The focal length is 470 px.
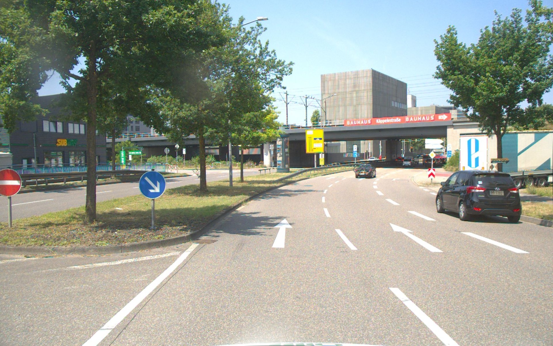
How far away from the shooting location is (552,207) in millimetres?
16815

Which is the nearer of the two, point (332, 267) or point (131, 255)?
point (332, 267)

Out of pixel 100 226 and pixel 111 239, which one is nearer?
pixel 111 239

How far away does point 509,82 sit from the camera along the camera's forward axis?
19.6m

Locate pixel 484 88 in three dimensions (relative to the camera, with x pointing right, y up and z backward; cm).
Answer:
(865, 330, -1979)

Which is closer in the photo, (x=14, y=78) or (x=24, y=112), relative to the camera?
(x=14, y=78)

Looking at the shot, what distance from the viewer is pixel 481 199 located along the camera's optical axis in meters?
14.2

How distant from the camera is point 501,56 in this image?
66.1 ft

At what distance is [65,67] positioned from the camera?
1019 cm

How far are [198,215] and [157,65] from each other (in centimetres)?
452

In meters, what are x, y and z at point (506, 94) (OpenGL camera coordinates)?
(9.34, 2.99, -19.26)

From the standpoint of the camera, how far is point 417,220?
1457cm

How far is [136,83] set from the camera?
1181cm

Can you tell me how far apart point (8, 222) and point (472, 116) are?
20869 mm

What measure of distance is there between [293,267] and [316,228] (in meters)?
4.76

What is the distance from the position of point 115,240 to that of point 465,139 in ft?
98.1

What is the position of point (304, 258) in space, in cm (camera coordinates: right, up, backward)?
(42, -147, -814)

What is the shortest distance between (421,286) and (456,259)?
7.87ft

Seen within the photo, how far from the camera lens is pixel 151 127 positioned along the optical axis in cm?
1317

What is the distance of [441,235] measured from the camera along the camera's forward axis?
11442mm

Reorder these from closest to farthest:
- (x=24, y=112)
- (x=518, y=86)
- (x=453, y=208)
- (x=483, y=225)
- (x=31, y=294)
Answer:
(x=31, y=294)
(x=483, y=225)
(x=453, y=208)
(x=518, y=86)
(x=24, y=112)

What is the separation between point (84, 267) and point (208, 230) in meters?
4.10

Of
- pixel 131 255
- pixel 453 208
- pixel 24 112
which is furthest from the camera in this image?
pixel 24 112
